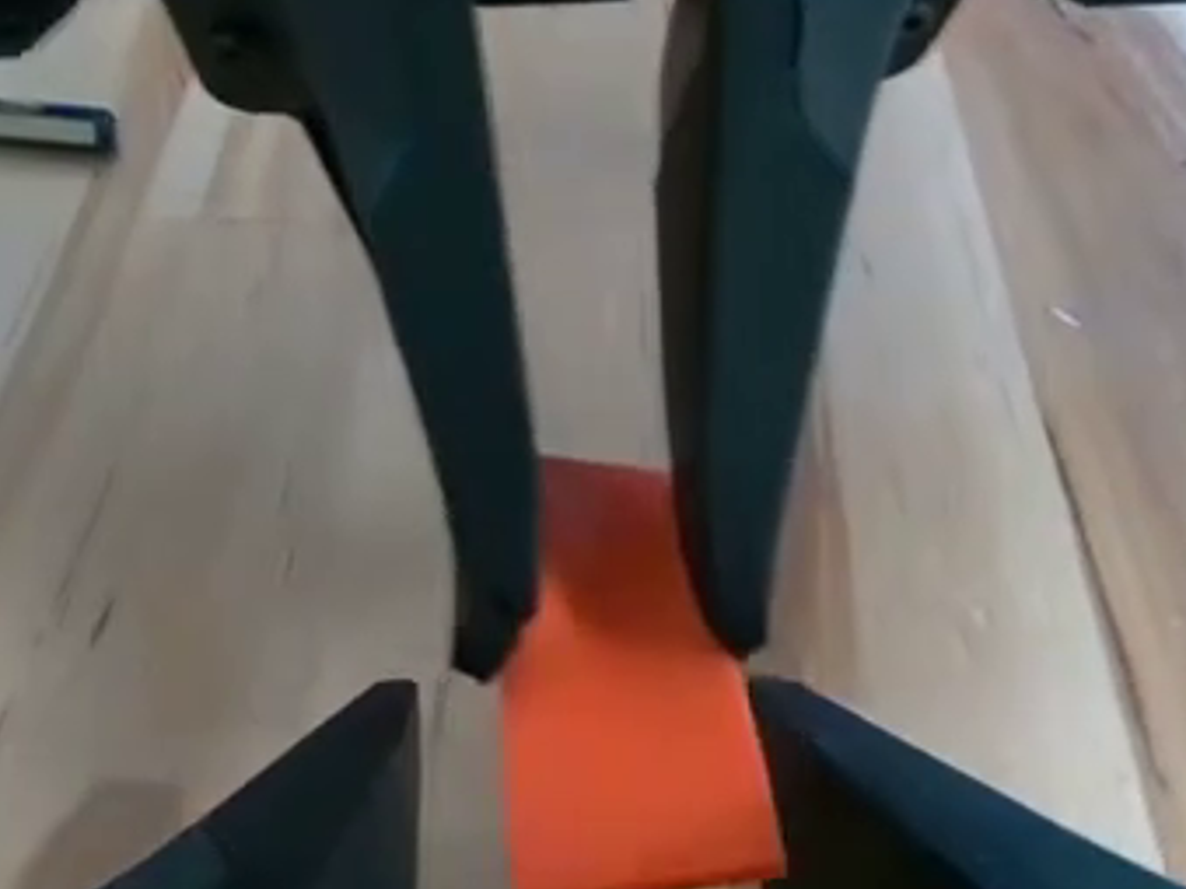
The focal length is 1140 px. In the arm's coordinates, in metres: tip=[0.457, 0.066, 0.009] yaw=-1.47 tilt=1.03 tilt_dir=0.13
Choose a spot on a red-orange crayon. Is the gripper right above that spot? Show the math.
Red-orange crayon: pixel (641, 733)
Going straight down, the gripper lands at: (597, 722)
Offset right in the image ≈ 0.002 m
Offset up in the image ≈ -0.010 m
Image right, in the arm's axes = (cos(yaw), sin(yaw)) = (cos(-1.47), sin(-1.47)) = (0.101, -0.995)
Image up, in the arm's axes = (-sin(yaw), cos(yaw)) = (0.995, 0.101)
Move = offset right × image right + offset up × image up = 0.002 × (0.101, -0.995) + (-0.010) × (0.995, 0.101) = (-0.010, -0.003) m
Goal = tip + move = (0.457, 0.066) + (-0.010, -0.003) = (0.447, 0.063) m
Length of the move = √((-0.010)² + (-0.003)²) = 0.010 m
Lined up (within 0.02 m)? 0.010 < 0.02, so yes
